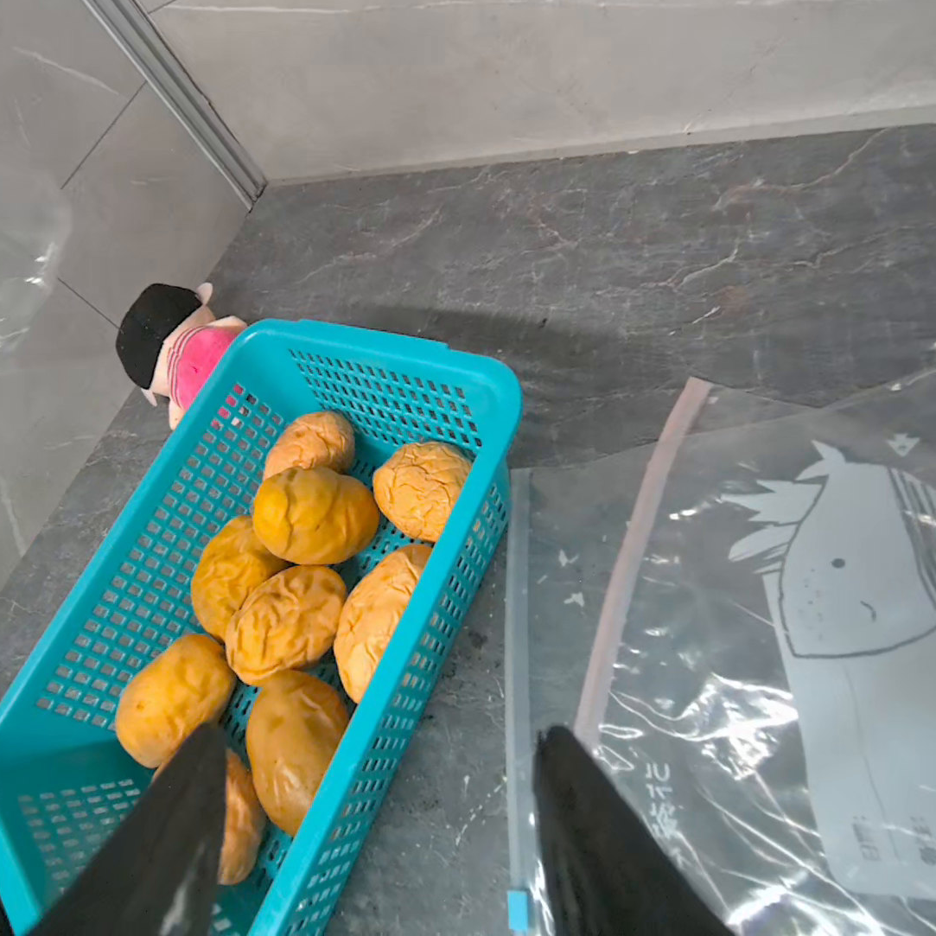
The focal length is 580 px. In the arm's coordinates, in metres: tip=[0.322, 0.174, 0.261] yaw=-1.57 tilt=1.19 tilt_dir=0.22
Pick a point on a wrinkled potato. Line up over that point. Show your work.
Wrinkled potato: pixel (282, 631)
Spot straight below the gripper: (644, 854)
Gap right in the picture ≈ -0.186 m
Gap up in the picture ≈ 0.110 m
Picture right, in the arm's axes = (cos(yaw), sin(yaw)) = (cos(-1.57), sin(-1.57)) = (0.001, -1.000)
Picture up, in the arm's axes = (-sin(yaw), cos(yaw)) = (1.000, 0.001)
Move = gap right * picture right + gap up * picture up = -0.186 * (0.001, -1.000) + 0.110 * (1.000, 0.001) = (0.110, 0.186) m
Goal = tip + move = (0.322, 0.174) + (0.110, 0.186) = (0.432, 0.360) m
Distance to move = sqrt(0.110^2 + 0.186^2) = 0.216 m
Already lined up (within 0.02 m)? 0.216 >= 0.02, so no
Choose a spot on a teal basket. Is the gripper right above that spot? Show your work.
Teal basket: pixel (57, 782)
Spot straight below the gripper: (644, 854)
Gap right in the picture ≈ -0.349 m
Gap up in the picture ≈ 0.039 m
Picture right, in the arm's axes = (cos(yaw), sin(yaw)) = (cos(-1.57), sin(-1.57)) = (0.001, -1.000)
Picture up, in the arm's axes = (-sin(yaw), cos(yaw)) = (1.000, 0.001)
Move = gap right * picture right + gap up * picture up = -0.349 * (0.001, -1.000) + 0.039 * (1.000, 0.001) = (0.039, 0.349) m
Goal = tip + move = (0.322, 0.174) + (0.039, 0.349) = (0.361, 0.523) m
Distance to move = sqrt(0.039^2 + 0.349^2) = 0.351 m
Lined up (within 0.02 m)? 0.351 >= 0.02, so no
